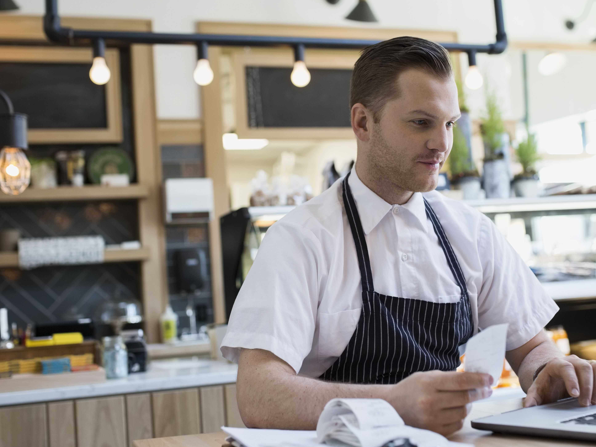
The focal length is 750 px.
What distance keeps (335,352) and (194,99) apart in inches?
163

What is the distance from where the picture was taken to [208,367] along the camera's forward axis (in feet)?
9.60

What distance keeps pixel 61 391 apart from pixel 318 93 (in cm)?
365

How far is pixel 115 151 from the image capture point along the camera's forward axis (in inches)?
205

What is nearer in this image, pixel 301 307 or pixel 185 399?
pixel 301 307

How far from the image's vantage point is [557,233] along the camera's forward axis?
3531mm

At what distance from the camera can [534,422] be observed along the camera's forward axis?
3.67ft

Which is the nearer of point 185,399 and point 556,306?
point 556,306

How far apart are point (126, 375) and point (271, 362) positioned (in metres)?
1.61

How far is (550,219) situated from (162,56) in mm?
3016

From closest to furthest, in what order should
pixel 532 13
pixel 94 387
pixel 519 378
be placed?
pixel 519 378
pixel 94 387
pixel 532 13

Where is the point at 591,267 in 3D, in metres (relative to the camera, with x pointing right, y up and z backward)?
(1.36, -0.21, -3.46)

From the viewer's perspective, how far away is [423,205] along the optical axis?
65.6 inches

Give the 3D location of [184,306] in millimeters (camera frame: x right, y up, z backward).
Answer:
(-794, -578, -5319)

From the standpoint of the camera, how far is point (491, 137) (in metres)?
3.59

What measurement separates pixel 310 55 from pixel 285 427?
15.9 feet

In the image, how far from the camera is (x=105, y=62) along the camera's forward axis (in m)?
3.21

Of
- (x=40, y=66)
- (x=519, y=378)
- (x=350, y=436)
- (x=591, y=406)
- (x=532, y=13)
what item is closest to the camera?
(x=350, y=436)

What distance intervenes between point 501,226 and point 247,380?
96.0 inches

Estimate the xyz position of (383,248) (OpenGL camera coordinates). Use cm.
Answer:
(18, -5, -157)

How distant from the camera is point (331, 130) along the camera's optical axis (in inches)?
223

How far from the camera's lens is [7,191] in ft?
9.89

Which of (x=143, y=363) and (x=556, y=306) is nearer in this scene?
(x=556, y=306)
